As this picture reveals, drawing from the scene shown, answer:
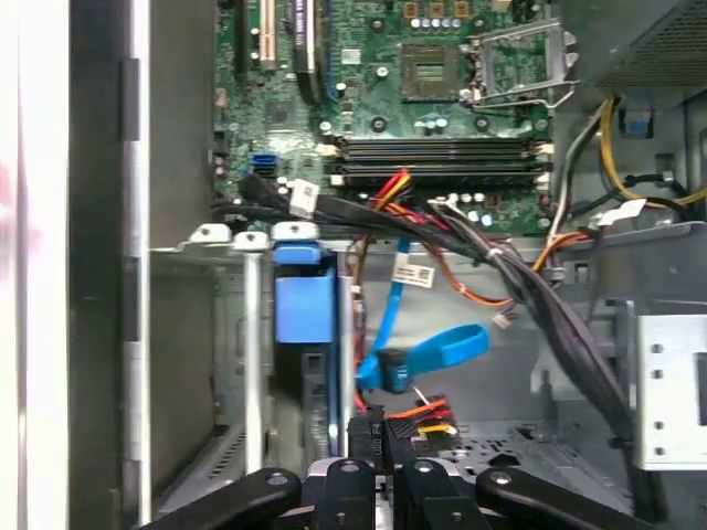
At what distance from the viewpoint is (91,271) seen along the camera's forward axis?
0.16m

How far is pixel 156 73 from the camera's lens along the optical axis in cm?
18.4

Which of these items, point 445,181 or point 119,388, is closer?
point 119,388

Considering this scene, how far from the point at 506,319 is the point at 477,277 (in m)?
0.04

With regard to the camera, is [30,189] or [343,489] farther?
[30,189]

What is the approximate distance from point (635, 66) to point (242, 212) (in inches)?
10.00

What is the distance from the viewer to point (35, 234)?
0.518ft

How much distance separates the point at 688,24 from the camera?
22.0 cm

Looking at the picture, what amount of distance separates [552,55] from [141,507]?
1.151 ft

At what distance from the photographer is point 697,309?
0.596 feet

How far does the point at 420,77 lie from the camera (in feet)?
1.04

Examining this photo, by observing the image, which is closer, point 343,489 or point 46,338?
point 343,489

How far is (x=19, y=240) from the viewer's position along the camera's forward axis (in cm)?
15.7

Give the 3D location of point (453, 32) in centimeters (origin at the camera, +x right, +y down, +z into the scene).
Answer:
(7.5, -17.4, 31.9)

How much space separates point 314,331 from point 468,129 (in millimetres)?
216

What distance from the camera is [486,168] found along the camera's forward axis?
11.76 inches

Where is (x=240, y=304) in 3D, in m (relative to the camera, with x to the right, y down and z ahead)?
(-0.083, 0.026, 0.329)

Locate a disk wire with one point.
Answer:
(411,413)
